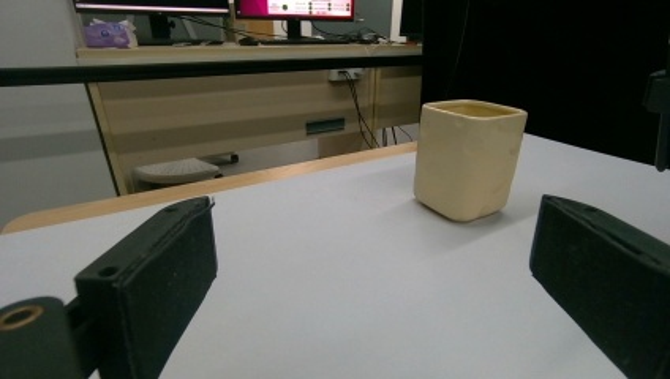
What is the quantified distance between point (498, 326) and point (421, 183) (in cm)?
17.5

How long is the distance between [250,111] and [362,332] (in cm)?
134.7

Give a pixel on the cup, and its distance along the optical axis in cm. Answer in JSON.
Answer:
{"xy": [470, 158], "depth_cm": 31.6}

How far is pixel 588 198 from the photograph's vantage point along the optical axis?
0.41 meters

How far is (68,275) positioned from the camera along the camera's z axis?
10.77 inches

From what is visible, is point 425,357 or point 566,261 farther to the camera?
point 425,357

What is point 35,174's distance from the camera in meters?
1.14

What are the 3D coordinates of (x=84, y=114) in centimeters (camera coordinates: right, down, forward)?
(-84.6, -25.3, 114.5)

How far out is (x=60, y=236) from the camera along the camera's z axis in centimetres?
32.6

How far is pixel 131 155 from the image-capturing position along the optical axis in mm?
1291

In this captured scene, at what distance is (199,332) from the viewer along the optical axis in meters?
0.22

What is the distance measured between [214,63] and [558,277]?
1095 millimetres

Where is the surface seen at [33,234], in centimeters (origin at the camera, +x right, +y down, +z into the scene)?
(-29.1, 4.4, 32.9)

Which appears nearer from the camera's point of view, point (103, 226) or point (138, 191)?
point (103, 226)

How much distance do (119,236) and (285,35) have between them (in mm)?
1841

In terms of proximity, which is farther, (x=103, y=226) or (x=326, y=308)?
(x=103, y=226)

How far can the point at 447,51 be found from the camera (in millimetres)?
1307

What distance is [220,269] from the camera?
0.932ft
